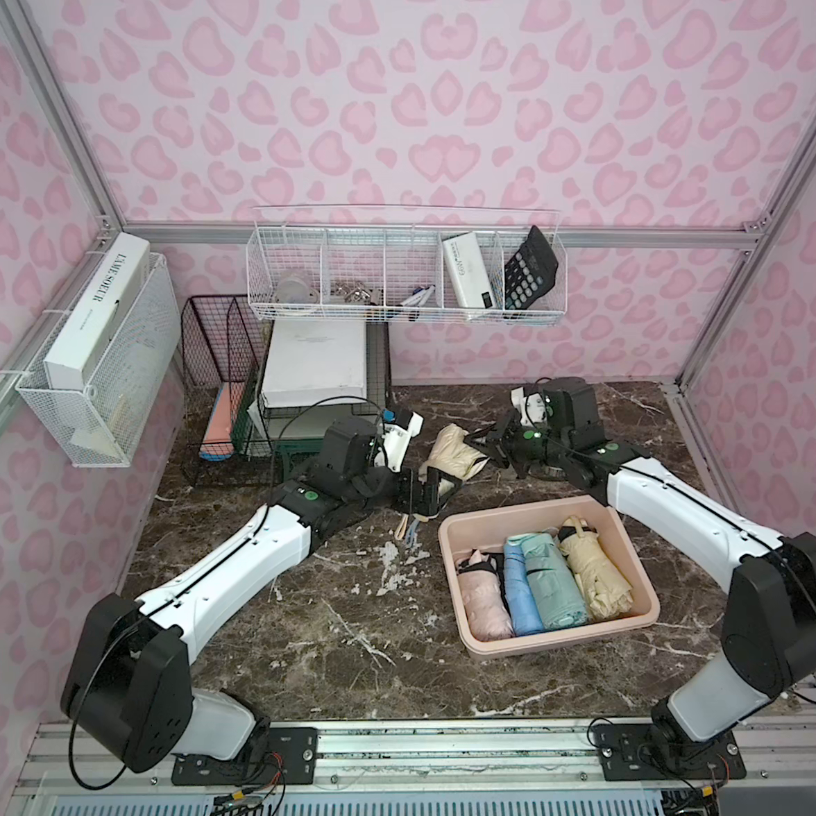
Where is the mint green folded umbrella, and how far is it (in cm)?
(558, 601), 76.8 cm
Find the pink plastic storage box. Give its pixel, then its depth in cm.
(535, 573), 82.3 cm
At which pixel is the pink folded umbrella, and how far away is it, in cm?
(488, 607), 81.6 cm
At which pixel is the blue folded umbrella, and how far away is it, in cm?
(526, 619), 79.3 cm
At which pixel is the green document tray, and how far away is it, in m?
(309, 429), 0.633 m
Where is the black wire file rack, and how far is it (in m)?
(241, 421), 1.078 m
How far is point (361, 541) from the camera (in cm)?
97.6
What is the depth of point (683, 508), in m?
0.54
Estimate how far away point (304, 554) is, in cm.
58.0
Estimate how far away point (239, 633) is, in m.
0.87
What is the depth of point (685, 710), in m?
0.63
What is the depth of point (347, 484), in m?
0.63
